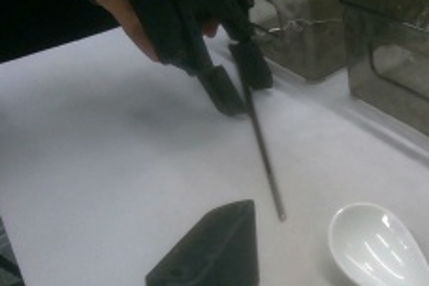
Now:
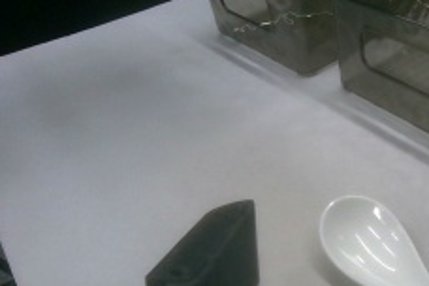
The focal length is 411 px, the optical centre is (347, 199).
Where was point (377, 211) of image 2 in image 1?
[385, 219]
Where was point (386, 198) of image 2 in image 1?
[394, 206]
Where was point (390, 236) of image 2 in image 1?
[398, 244]
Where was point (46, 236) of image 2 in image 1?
[55, 239]
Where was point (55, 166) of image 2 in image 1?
[65, 169]
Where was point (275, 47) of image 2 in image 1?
[284, 54]
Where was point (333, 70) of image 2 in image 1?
[342, 77]
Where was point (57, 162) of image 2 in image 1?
[67, 165]
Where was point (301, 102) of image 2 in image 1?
[310, 108]
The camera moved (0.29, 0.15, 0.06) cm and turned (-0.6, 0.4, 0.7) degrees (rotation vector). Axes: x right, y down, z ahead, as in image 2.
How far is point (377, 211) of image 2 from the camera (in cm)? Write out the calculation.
Match in image 1: (385, 219)
Lens distortion: small
Without the rotation = (385, 219) rotated by (0.6, -0.4, -0.7) degrees = (382, 214)
Shift in x = 382 - 377 = 5 px, too small to triangulate
Depth by eye ≈ 21.9 cm
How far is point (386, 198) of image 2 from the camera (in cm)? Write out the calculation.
Match in image 1: (394, 206)
Lens distortion: small
Without the rotation = (394, 206) rotated by (0.6, -0.4, -0.7) degrees = (391, 201)
Shift in x = 391 - 386 = 5 px, too small to triangulate
Depth by eye ≈ 24.9 cm
